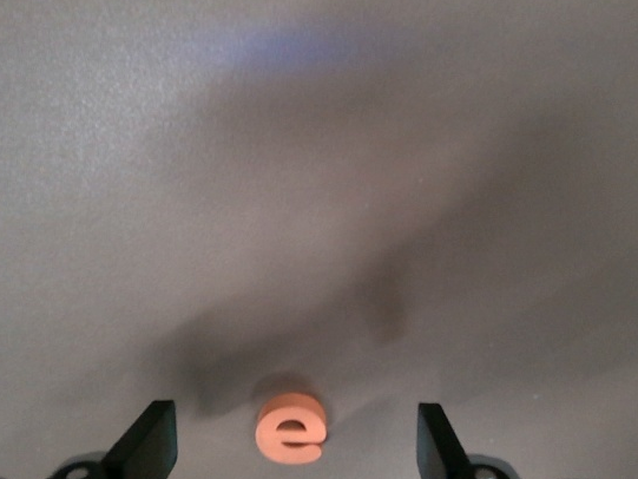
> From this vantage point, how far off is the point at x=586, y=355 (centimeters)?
Looks like 16.4 centimeters.
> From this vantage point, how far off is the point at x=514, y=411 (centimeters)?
Looks like 17.0 centimeters.
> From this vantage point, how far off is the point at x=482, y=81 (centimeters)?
Looks like 13.4 centimeters.
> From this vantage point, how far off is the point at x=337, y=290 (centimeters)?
Looks like 15.2 centimeters.
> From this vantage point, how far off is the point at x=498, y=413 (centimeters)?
Looks like 17.0 centimeters.
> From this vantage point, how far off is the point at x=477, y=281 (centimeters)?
Looks like 15.3 centimeters.
